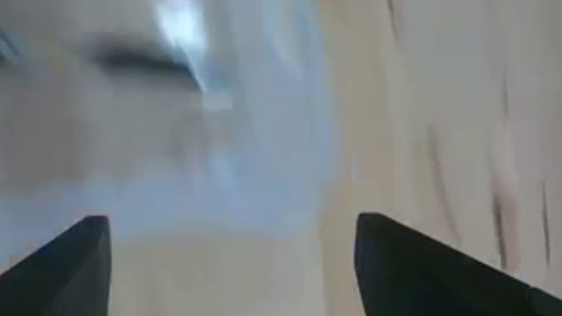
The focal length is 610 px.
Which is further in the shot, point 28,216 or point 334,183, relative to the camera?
point 334,183

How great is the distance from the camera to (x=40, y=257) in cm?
8.2

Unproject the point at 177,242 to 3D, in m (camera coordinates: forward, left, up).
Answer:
(0.251, 0.044, -0.035)

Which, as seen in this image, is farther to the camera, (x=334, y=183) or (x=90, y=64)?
(x=334, y=183)

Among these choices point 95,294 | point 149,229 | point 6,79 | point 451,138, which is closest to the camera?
point 95,294

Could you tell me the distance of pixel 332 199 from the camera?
0.265m

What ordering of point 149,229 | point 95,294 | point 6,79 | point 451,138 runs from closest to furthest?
point 95,294 < point 6,79 < point 149,229 < point 451,138

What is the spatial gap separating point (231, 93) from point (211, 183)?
0.038 meters

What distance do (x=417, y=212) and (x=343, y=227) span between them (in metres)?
0.033

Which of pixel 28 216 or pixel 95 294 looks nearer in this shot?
pixel 95 294

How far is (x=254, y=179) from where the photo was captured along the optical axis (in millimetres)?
255

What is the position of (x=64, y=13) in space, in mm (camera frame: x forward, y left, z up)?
(229, 86, 58)

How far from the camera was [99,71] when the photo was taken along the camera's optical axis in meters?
0.234

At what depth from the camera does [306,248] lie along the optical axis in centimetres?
26.4

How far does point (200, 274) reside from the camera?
254 mm

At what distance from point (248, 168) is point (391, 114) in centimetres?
6.5

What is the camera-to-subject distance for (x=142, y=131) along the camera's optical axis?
0.241 metres

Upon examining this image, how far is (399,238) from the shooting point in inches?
3.86

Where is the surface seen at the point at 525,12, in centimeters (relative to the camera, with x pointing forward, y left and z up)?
(27.5, -10.2, 6.3)

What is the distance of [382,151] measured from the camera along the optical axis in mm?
267

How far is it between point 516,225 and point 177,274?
149mm

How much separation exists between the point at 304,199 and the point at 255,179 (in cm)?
2.3

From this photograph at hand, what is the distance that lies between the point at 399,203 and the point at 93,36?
0.481 feet
